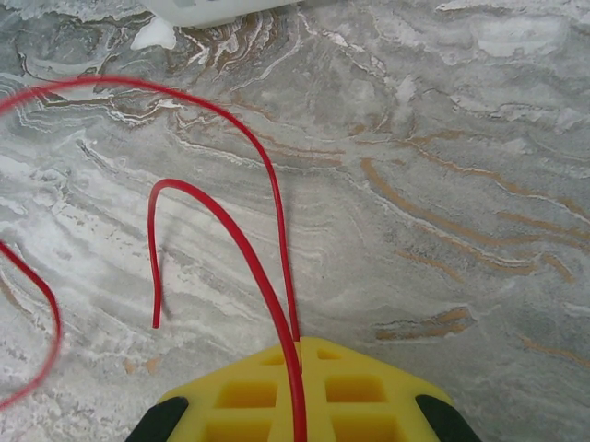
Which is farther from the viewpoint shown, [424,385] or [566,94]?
[566,94]

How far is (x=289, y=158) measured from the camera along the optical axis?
114 millimetres

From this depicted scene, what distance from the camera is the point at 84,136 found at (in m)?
0.139

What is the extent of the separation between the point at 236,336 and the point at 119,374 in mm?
38

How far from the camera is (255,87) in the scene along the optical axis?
4.96 inches

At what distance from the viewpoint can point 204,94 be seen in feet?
0.429

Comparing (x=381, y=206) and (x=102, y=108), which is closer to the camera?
(x=381, y=206)

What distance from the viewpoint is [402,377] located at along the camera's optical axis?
7.0cm

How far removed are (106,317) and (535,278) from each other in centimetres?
12.2

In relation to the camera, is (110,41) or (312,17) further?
(110,41)

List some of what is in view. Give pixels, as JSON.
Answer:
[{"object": "red cable", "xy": [295, 326]}]

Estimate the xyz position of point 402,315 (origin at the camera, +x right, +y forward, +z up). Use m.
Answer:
(0.027, 0.093, -0.024)

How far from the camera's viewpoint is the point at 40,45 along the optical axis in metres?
0.162

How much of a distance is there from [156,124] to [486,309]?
0.122 meters

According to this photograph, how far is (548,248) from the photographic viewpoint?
0.089 m

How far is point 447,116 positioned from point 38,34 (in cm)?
18.3

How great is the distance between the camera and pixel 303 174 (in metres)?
0.111

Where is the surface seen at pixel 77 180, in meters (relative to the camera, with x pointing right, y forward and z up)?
(-0.081, 0.133, 0.015)
